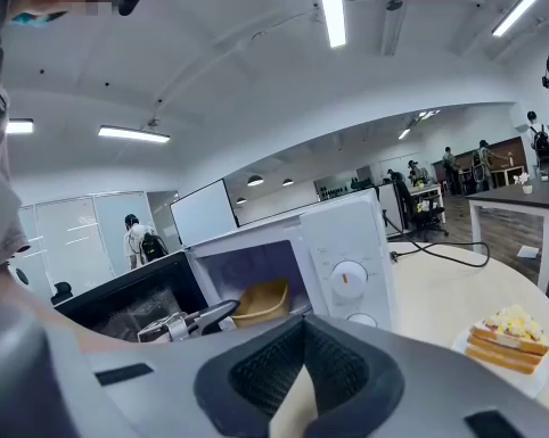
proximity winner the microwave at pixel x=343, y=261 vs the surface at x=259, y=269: The microwave at pixel x=343, y=261
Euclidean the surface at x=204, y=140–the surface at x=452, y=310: 413.9 centimetres
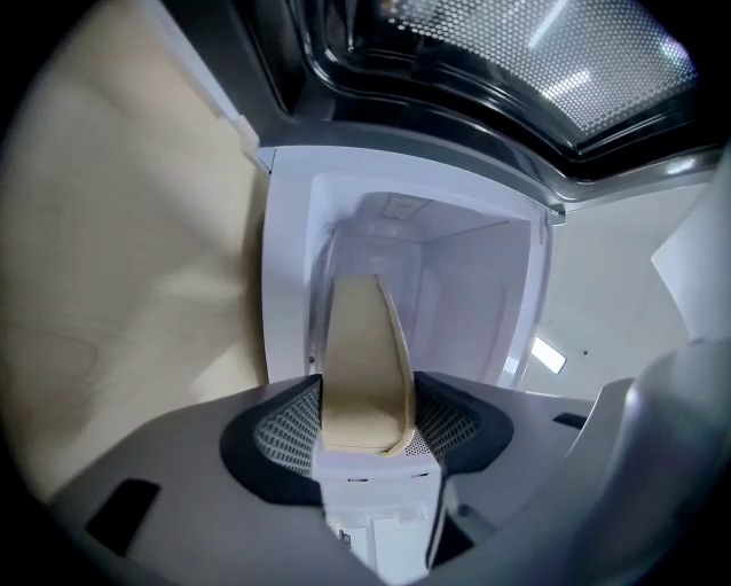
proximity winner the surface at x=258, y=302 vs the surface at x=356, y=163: The surface at x=356, y=163
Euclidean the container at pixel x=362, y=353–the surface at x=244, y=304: 8.9 centimetres
